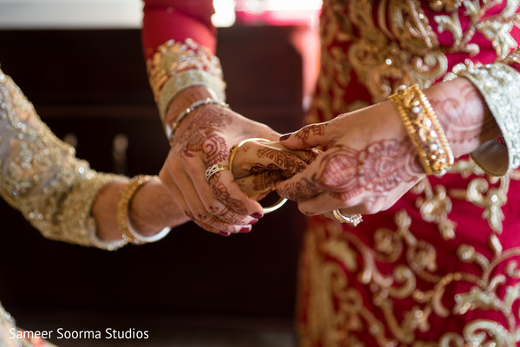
Whats the length of the gold bracelet at (423, 129)
Tell me briefly.
That's around 65 millimetres.
